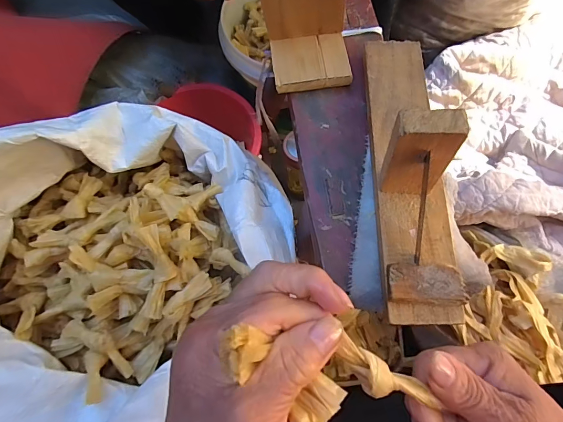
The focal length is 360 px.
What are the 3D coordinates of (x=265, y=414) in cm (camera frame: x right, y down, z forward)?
(-0.6, 8.5, 16.5)

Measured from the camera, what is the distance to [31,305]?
0.366m

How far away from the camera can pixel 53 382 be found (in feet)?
1.059

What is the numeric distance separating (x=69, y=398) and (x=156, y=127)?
246 mm

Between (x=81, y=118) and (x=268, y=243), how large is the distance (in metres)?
0.219

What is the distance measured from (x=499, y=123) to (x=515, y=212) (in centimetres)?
26.9

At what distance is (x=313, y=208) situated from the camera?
335 millimetres

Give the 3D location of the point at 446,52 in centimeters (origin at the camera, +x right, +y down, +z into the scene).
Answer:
(34.8, -33.3, 70.8)

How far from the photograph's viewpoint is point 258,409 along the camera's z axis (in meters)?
0.165

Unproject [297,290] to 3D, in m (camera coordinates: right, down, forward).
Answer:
(0.009, 0.040, 0.194)

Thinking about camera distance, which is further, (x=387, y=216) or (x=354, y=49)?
(x=354, y=49)

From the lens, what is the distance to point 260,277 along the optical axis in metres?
0.201

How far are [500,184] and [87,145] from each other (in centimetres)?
57.2

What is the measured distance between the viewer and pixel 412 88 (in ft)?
1.129

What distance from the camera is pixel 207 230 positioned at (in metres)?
0.375

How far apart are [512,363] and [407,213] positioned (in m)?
0.130

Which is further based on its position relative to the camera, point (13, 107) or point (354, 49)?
point (13, 107)

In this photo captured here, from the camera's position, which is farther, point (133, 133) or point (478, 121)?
point (478, 121)

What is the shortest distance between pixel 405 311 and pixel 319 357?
127 mm

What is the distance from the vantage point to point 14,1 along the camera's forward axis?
920mm

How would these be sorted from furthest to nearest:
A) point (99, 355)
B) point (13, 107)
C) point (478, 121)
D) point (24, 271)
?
point (478, 121), point (13, 107), point (24, 271), point (99, 355)

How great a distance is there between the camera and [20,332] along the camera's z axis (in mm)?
340

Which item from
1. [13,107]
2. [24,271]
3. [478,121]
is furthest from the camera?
[478,121]
